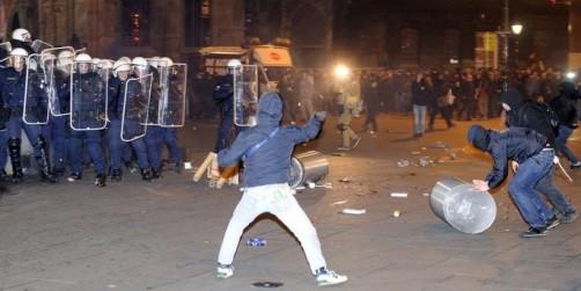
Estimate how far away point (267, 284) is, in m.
8.492
